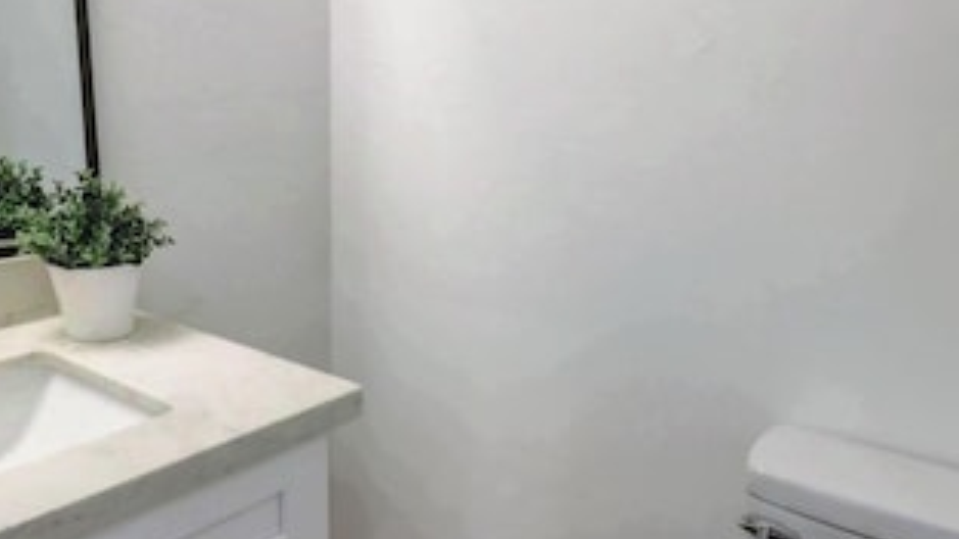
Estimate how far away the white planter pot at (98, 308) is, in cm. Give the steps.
Endpoints: (45, 273), (140, 273)
Real span: about 13.2 cm
Span in pixels = 140 - 45 = 95 px
Focal length: about 900 px
Distance from the camera = focal length * real span / span in pixels = 900 * 13.2 / 95 = 125.1 cm
